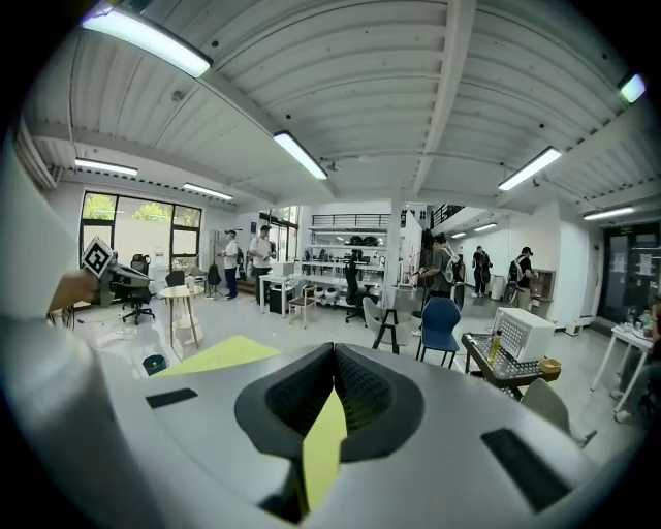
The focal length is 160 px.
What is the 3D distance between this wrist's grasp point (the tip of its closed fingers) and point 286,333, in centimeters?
307.6

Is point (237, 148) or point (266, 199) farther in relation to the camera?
point (266, 199)

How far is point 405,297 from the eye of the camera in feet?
14.036

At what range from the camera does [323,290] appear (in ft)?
14.857

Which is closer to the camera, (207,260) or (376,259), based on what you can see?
(376,259)

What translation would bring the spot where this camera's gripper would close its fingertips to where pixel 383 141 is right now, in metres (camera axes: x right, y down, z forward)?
(0.873, -2.205, 2.098)

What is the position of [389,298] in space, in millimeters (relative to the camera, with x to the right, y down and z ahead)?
(1526, 839, 4049)

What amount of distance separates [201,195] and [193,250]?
2.138 m

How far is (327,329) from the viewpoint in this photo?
306.9cm

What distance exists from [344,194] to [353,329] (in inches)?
147.83

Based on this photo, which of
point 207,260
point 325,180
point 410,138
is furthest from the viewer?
point 207,260

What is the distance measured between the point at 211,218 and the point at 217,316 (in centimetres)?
421.5

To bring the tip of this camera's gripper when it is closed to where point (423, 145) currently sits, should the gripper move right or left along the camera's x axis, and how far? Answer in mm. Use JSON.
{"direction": "right", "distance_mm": 1580}

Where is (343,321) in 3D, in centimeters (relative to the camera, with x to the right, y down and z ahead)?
(23.6, 124.3, 344.3)

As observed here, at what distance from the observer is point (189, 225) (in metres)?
4.707

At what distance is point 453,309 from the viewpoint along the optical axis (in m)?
1.825

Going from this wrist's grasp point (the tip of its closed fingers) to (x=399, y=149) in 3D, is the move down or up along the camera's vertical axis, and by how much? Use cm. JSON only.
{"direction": "up", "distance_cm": 220.2}

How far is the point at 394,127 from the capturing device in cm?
184.5

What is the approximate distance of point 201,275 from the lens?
4428 millimetres

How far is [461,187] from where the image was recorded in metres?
3.172

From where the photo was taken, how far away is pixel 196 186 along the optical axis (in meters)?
2.930

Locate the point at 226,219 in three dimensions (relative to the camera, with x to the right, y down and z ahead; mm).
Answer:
(-4442, -1980, 5720)

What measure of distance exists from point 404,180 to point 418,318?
364.5cm

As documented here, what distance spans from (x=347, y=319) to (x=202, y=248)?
596.8 centimetres

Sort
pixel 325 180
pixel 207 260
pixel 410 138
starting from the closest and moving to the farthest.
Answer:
pixel 410 138 → pixel 325 180 → pixel 207 260

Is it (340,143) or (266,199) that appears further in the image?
(266,199)

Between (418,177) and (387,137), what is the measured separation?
1338 mm
